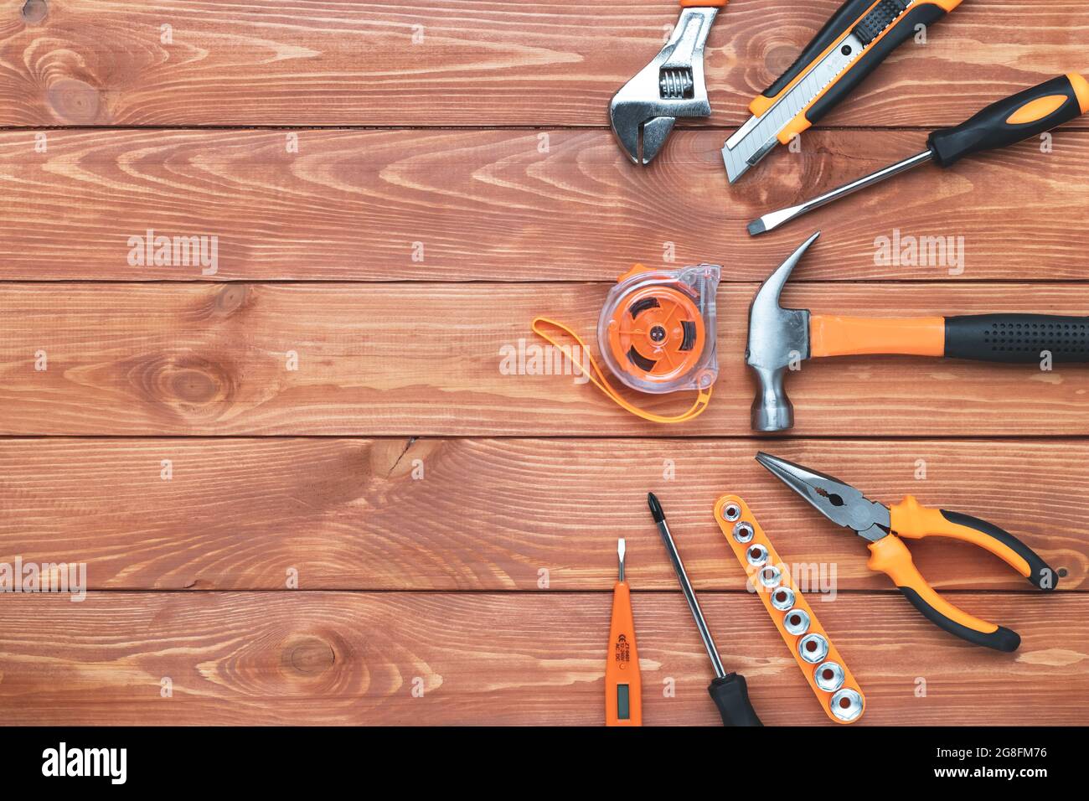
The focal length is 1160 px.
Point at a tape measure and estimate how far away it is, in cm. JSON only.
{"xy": [654, 336], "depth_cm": 67.7}
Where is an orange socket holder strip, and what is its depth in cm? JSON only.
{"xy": [788, 611], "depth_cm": 68.3}
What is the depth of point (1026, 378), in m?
0.69
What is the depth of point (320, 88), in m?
0.70
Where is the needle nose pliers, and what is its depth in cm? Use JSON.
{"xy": [915, 528], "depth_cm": 66.3}
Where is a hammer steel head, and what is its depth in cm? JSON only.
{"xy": [776, 344], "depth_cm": 66.9}
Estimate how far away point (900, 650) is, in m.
0.69
